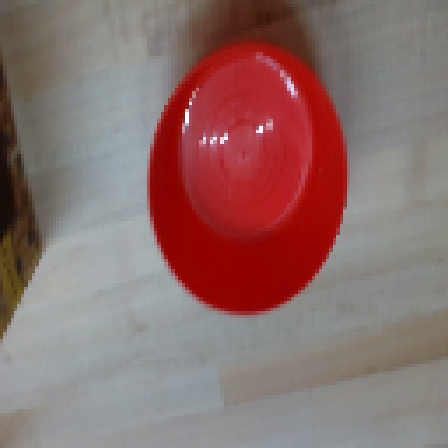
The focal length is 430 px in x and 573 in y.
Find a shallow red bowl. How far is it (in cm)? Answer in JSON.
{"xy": [246, 169], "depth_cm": 27.9}
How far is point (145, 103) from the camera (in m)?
0.263
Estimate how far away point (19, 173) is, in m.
0.275
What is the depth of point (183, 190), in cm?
28.0
